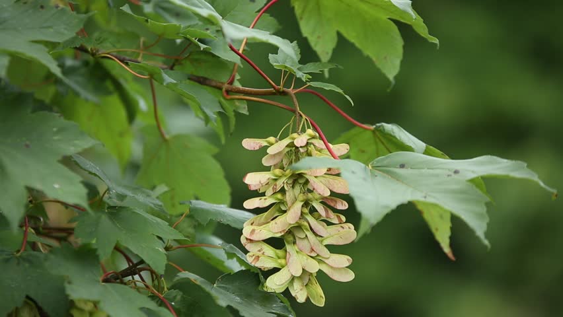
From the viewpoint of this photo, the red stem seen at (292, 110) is 79.4 cm away.
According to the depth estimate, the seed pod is 74.9 cm from the camera.
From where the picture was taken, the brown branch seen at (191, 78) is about 86.9 cm away.
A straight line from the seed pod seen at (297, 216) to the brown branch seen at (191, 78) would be 18.6 cm long.
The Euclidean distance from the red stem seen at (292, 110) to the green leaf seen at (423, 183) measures 12.8 cm.
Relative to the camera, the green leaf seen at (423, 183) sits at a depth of 72.4 cm.
